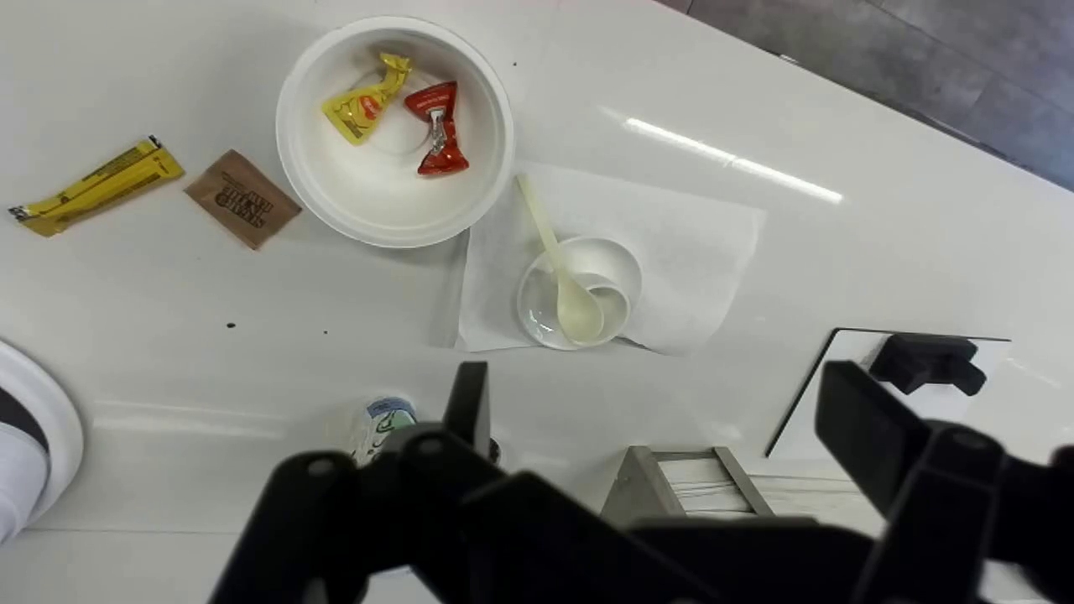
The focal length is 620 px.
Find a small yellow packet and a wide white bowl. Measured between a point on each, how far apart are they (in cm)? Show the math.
Small yellow packet: pixel (352, 110), depth ≈ 42.3 cm
Wide white bowl: pixel (393, 208), depth ≈ 45.9 cm
Offset in the image plane ≈ 6.4 cm
Depth offset = 45.9 - 42.3 = 3.6 cm
Distance = √(offset in the image plane² + depth offset²) = √(6.4² + 3.6²) = 7.3 cm
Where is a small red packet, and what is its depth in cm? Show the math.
Position in the image: (430, 101)
Opposite edges: (430, 87), (442, 174)
Span in the image = √((442 - 430)² + (174 - 87)²) = 88 px
True span ≈ 6.2 cm
Depth = focal length · true span / span in the image = 620 · 6.2 / 88 = 43.7 cm
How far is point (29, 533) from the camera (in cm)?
56.7
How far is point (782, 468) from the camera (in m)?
0.820
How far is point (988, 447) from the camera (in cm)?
11.3
